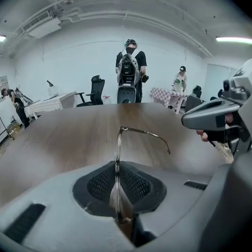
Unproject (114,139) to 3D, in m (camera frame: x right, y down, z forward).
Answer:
(-0.049, 0.054, 0.300)

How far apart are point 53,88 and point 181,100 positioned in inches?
133.74

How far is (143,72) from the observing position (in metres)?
0.952

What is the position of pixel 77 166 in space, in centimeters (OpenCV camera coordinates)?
(-14.8, 12.8, 18.7)

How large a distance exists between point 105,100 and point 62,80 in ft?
5.045

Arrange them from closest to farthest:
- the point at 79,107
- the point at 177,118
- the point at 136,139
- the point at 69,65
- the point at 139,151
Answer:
the point at 139,151 → the point at 136,139 → the point at 177,118 → the point at 79,107 → the point at 69,65

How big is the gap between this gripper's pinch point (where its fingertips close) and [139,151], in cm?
16.3

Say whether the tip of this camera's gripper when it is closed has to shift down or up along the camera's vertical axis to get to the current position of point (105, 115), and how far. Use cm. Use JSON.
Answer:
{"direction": "up", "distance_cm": 11.6}

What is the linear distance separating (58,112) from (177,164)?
2.729 ft

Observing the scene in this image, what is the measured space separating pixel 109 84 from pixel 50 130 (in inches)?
83.49

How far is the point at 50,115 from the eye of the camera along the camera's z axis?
458 millimetres

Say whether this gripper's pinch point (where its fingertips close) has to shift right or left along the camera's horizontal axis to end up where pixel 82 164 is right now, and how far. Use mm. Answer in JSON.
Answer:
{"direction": "left", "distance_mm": 126}

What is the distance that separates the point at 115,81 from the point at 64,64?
164.2 cm

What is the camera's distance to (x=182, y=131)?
357mm

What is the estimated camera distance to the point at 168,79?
2.258 meters

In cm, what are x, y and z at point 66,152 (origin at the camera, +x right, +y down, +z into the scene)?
(-21.7, 10.3, 21.7)

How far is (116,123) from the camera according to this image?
391 mm

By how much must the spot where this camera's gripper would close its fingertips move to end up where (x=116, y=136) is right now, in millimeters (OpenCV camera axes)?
(-32, -8, 204)

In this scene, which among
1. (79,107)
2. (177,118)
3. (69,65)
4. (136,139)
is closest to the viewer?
(136,139)

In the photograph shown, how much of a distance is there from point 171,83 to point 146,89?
1058mm

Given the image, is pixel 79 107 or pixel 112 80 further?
pixel 112 80

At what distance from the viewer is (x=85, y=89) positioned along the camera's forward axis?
75.34 inches

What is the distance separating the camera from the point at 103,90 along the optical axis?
205.4 centimetres

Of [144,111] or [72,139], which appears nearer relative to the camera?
[72,139]

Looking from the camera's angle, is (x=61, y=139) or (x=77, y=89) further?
(x=77, y=89)

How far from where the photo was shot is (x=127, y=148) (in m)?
0.264

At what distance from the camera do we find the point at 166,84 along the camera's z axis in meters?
2.365
